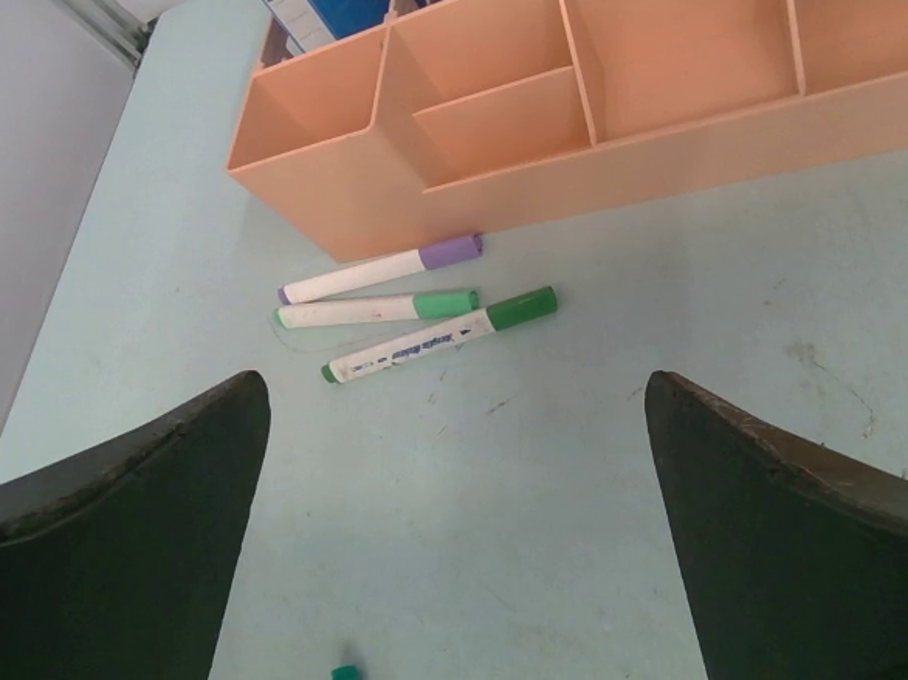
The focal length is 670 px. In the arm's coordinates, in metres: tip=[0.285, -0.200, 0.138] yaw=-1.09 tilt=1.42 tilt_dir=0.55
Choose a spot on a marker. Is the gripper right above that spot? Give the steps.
Marker: pixel (530, 307)
Going straight down, the gripper lands at: (602, 513)
Error right in the image ≈ -0.020 m
Error up in the image ≈ 0.092 m
Image right, in the arm's axes = (cos(yaw), sin(yaw)) = (cos(-1.09), sin(-1.09)) = (0.462, -0.887)
Image up, in the arm's axes = (-sin(yaw), cos(yaw)) = (0.887, 0.462)
Move = error right · image right + error up · image up = -0.020 · (0.462, -0.887) + 0.092 · (0.887, 0.462) = (0.072, 0.060) m
Goal = tip + move = (0.285, -0.200) + (0.072, 0.060) = (0.357, -0.140) m
Distance to move = √(0.072² + 0.060²) = 0.094 m
Lined up (within 0.02 m)? 0.094 ≥ 0.02, so no
